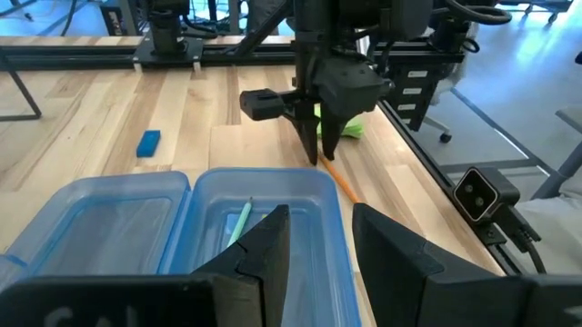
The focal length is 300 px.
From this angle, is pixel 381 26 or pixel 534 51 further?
pixel 534 51

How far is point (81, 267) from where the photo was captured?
0.257m

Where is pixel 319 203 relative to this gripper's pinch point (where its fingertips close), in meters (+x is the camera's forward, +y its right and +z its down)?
(0.212, 0.018, 0.021)

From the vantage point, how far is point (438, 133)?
1.966 metres

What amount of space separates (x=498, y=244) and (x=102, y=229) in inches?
15.59

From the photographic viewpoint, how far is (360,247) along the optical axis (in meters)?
0.095

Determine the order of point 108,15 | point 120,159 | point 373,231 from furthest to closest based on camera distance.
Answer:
point 108,15
point 120,159
point 373,231

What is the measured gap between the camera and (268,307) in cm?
6.6

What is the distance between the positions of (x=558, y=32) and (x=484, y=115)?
3.250 meters

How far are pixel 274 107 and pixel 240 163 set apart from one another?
93 millimetres

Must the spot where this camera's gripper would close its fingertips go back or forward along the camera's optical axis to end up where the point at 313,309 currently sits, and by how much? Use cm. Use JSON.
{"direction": "forward", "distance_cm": 13.2}

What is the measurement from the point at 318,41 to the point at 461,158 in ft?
5.858

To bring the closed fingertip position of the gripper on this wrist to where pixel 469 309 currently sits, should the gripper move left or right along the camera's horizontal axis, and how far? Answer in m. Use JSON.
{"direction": "right", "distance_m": 0.017}

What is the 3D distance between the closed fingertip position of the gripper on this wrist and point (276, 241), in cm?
3.7

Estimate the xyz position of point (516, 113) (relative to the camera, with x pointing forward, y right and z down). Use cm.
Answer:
(224.0, 171.6, -40.3)

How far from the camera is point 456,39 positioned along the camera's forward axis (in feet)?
2.140

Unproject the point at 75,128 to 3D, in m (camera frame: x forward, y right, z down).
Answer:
(0.408, -0.305, -0.053)

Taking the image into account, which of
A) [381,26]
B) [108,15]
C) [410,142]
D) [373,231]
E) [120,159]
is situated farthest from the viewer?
[108,15]

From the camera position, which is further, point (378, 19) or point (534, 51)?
point (534, 51)

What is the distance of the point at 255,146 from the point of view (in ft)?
1.314

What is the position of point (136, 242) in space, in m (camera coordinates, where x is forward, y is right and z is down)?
(0.276, -0.148, 0.072)

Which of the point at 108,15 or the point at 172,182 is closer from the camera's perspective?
the point at 172,182

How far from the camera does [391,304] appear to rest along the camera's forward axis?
0.073 meters

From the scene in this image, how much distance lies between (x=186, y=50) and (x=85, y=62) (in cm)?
18.4

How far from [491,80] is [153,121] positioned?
3132 millimetres

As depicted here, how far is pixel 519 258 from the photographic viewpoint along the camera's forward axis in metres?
0.289

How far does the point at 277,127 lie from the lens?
0.438 meters
